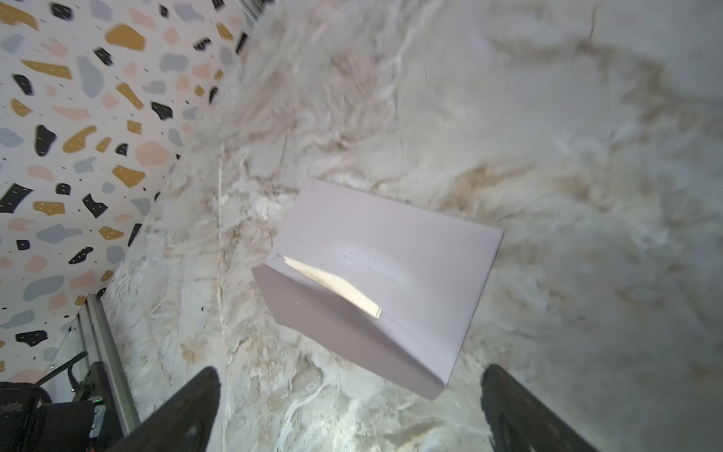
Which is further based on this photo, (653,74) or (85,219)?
(85,219)

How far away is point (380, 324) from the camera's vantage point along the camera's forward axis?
0.716ft

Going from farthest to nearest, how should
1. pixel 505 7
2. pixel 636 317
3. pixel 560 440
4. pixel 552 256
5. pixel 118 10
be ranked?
pixel 118 10
pixel 505 7
pixel 552 256
pixel 636 317
pixel 560 440

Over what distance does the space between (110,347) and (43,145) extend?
0.365m

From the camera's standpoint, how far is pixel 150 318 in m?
0.397

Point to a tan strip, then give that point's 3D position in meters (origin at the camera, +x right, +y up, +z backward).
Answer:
(332,285), at (-0.028, -0.053, -0.255)

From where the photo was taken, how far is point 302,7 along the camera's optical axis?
520 mm

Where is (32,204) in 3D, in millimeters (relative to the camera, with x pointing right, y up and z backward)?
(-607, 38, -471)

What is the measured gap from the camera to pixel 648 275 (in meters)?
0.155

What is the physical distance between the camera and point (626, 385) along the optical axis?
14.4 centimetres

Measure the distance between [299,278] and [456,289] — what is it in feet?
0.512

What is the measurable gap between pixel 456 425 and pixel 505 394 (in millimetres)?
114

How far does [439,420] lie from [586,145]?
0.200 meters

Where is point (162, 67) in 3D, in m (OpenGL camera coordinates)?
(-0.430, 0.321, -0.563)

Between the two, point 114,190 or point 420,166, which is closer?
point 420,166

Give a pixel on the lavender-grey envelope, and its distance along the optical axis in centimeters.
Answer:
[388,245], 24.0 centimeters

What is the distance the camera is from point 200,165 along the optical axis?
0.501m

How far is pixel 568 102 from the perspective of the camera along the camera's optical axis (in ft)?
0.684

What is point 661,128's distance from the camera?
0.176 m
